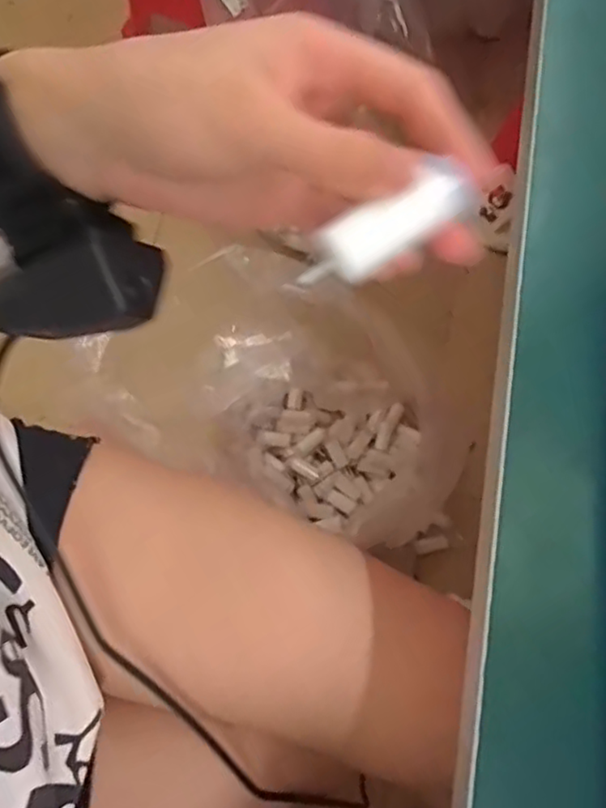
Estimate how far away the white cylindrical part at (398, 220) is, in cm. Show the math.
Endpoints: (296, 283), (466, 174)
True size: about 6.4 cm
Size in pixels = sqrt((466 - 296)^2 + (283 - 174)^2) = 202 px
Focal length: about 640 px
Depth = focal length * true size / size in pixels = 640 * 6.4 / 202 = 20.3 cm
